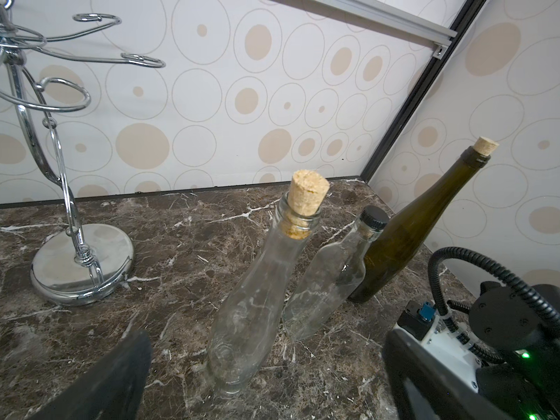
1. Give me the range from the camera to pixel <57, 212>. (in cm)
43.6
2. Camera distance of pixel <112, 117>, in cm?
43.7
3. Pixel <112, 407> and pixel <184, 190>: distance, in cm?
57.1
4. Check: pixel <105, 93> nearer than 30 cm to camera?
No.
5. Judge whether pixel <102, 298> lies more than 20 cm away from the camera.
Yes.
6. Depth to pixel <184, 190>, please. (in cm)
59.9
